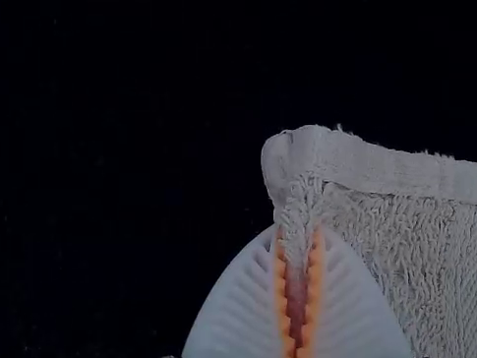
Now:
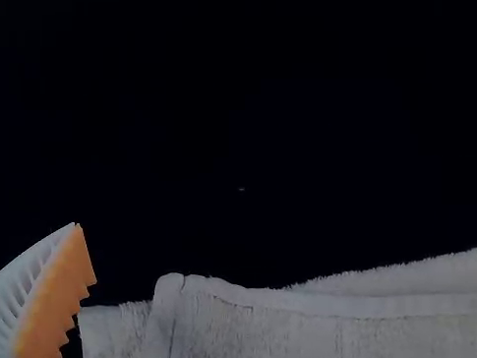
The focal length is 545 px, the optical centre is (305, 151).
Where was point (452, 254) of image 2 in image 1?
out of view
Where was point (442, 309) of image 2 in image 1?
out of view
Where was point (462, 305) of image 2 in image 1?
out of view
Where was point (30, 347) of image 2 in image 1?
on the gripper
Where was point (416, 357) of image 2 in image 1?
out of view
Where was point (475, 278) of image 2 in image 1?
out of view
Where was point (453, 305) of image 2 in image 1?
out of view
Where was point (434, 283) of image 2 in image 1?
out of view
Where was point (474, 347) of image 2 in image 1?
out of view
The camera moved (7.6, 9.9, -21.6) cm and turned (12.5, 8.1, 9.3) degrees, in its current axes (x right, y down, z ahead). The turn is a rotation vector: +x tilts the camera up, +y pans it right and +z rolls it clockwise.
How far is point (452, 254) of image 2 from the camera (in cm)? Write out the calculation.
Same point in image 1: out of view, so can't triangulate
Depth ≈ 25.8 cm
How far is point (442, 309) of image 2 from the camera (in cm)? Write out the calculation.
Same point in image 1: out of view, so can't triangulate
Depth ≈ 22.4 cm
